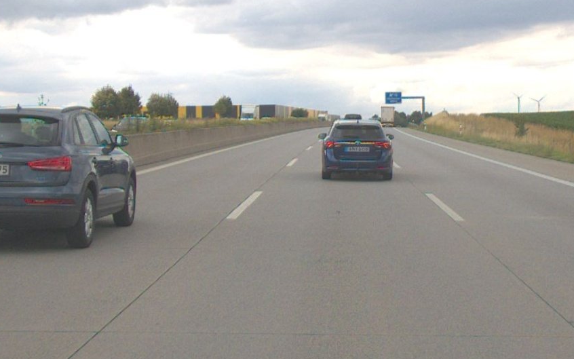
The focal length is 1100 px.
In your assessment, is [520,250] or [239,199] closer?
[520,250]

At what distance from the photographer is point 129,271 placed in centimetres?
1099

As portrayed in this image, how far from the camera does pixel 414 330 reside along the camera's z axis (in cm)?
787

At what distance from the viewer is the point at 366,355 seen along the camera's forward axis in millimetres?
7167

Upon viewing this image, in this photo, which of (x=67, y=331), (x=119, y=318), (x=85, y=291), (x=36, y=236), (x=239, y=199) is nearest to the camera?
(x=67, y=331)

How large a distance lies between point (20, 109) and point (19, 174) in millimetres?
831

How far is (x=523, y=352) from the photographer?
7226 millimetres

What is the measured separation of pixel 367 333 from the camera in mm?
7934

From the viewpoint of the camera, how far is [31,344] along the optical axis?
7.55m

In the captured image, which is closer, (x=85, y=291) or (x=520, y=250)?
(x=85, y=291)

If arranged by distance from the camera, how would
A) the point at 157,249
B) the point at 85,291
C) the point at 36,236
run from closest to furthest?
the point at 85,291 < the point at 36,236 < the point at 157,249

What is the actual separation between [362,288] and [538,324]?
2.07 meters

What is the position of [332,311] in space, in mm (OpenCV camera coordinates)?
(372, 999, 8810)

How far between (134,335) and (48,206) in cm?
357

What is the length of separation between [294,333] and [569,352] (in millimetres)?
1938

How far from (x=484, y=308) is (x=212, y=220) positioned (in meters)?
7.88

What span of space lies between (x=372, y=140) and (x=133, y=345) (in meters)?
17.9

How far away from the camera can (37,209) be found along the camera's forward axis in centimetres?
1063

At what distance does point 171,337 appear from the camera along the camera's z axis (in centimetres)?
777

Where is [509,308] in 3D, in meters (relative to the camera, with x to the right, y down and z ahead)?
(1.81, 1.00, 8.88)

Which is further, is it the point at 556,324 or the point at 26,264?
the point at 26,264

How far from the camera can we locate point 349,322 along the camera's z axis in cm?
837

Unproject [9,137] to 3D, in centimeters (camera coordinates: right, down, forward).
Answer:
(-256, -38, 1033)
